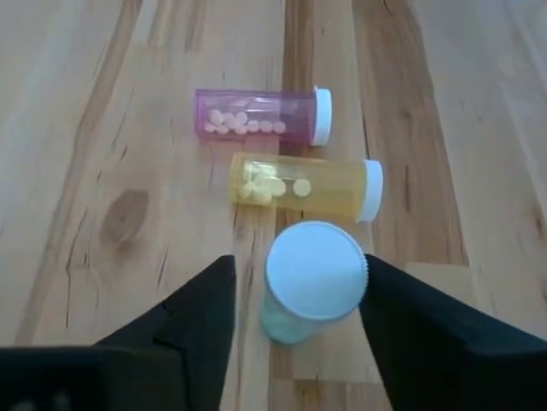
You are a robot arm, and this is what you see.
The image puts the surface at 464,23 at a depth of 9.6 inches.
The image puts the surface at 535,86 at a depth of 8.8 inches.
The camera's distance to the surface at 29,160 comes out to 6.5 inches.
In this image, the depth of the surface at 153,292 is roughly 5.7 inches.
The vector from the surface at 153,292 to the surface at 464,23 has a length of 10.0 inches.
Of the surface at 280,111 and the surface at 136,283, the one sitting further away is the surface at 280,111.
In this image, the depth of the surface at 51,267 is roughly 5.7 inches.
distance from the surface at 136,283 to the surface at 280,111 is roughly 4.0 inches
